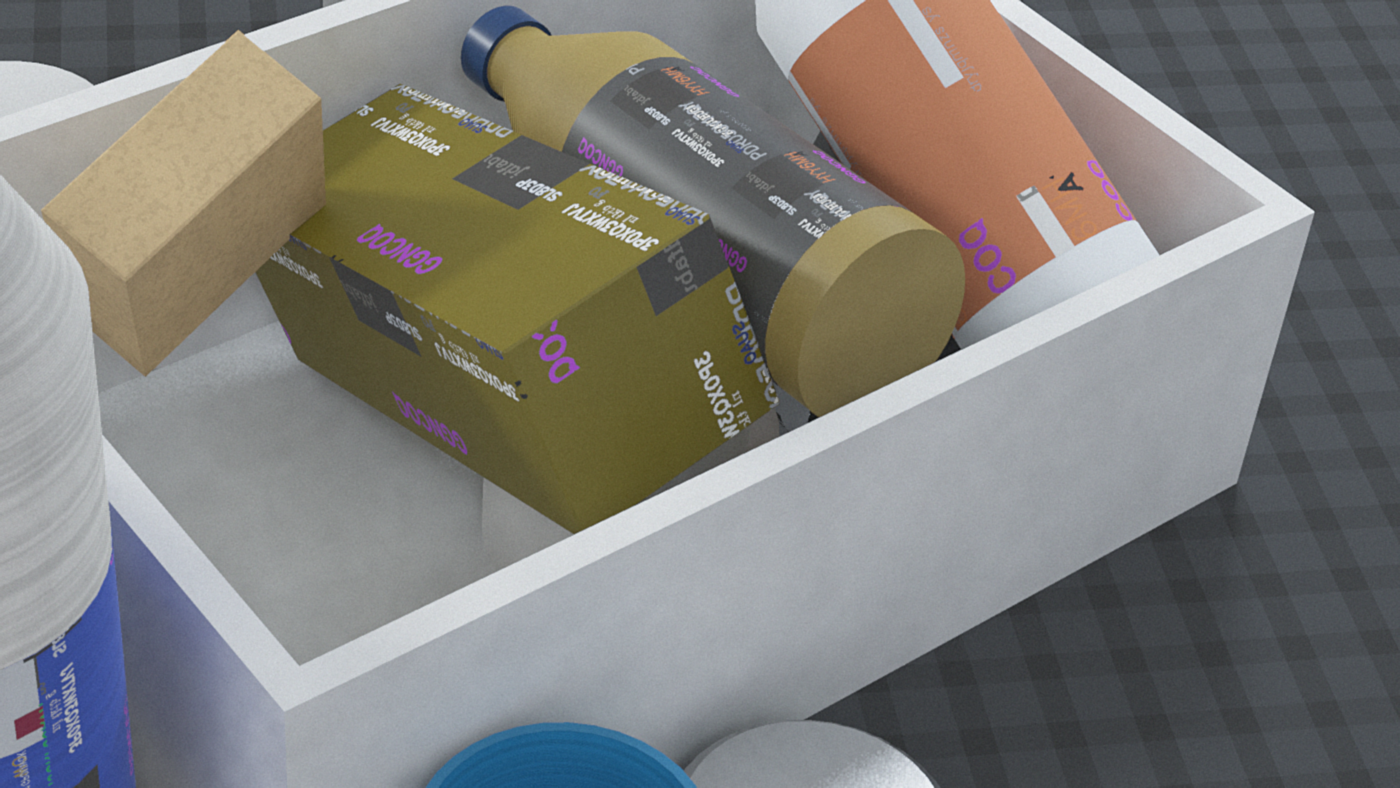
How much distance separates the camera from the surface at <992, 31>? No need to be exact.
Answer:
The surface at <992, 31> sits about 34 in away.
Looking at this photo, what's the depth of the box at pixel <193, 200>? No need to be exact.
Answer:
Estimated at 31 in.
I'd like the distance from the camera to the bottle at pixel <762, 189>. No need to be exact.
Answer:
32 in.
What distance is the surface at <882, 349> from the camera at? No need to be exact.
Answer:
The surface at <882, 349> sits about 32 in away.
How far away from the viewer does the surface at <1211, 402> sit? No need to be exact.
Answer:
The camera is 35 in from the surface at <1211, 402>.
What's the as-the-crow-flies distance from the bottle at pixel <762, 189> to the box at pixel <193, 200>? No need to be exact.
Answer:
Close to 7 in.
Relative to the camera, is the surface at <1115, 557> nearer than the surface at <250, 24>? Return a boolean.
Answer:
true
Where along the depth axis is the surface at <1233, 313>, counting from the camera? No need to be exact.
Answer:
Its depth is about 34 in.
